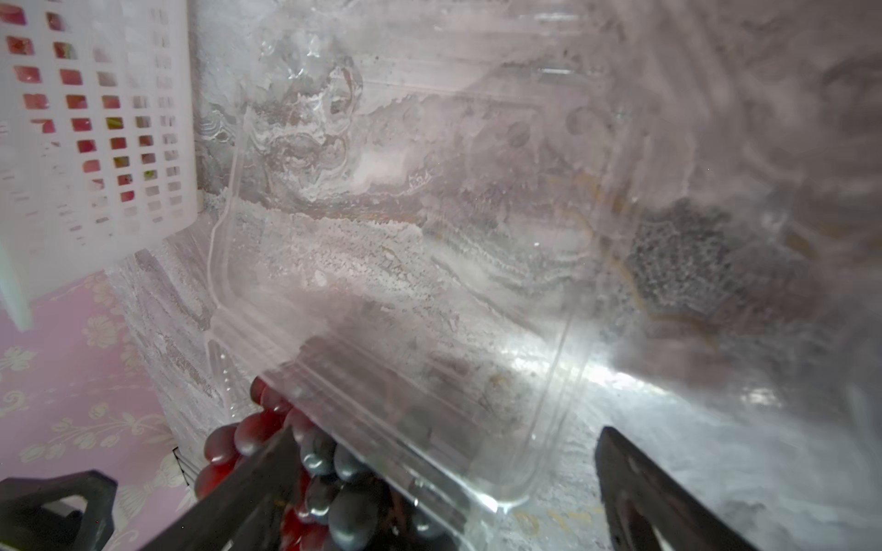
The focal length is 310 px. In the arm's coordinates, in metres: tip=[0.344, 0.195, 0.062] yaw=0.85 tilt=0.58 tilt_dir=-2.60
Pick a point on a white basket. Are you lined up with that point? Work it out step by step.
White basket: pixel (96, 109)
Going straight down, the gripper lands at: (504, 362)
Offset right in the image: about -0.205 m
Offset up in the image: about 0.102 m
Image right, in the arm's axes = (cos(yaw), sin(yaw)) = (cos(0.85), sin(0.85)) = (0.660, 0.751)
Image up, in the arm's axes = (-sin(yaw), cos(yaw)) = (-0.751, 0.660)
Move = offset right * image right + offset up * image up = -0.205 * (0.660, 0.751) + 0.102 * (-0.751, 0.660) = (-0.212, -0.087) m
Target = tip + move = (0.344, 0.195) + (-0.212, -0.087) = (0.132, 0.108) m
Length of the move = sqrt((-0.212)^2 + (-0.087)^2) = 0.229 m
Lined up (within 0.02 m)? 0.229 >= 0.02, so no
